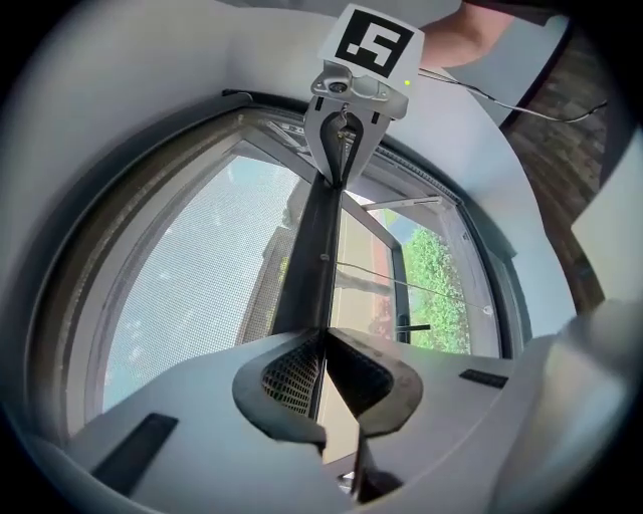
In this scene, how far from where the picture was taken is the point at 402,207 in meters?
0.537

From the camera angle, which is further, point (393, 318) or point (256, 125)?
point (393, 318)

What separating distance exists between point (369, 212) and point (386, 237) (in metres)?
0.156

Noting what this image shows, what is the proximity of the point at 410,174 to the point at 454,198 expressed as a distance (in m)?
0.212

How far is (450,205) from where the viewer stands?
452 millimetres

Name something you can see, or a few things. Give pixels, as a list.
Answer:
- netting (191, 291)

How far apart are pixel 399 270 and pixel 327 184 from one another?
591mm

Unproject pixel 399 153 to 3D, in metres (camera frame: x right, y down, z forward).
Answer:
(0.244, -0.321, 0.384)

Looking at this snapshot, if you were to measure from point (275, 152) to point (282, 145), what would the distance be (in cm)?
3.0

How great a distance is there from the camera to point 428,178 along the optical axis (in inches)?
15.76

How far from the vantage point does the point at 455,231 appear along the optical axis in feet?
1.461

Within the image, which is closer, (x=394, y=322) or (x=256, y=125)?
(x=256, y=125)

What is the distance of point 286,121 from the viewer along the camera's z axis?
331 mm

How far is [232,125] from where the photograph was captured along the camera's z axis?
0.251 metres

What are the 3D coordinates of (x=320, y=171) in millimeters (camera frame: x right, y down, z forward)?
(1, -104, 168)

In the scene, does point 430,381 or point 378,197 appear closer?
point 430,381

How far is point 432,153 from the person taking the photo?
1.184ft

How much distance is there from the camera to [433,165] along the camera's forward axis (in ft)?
1.284
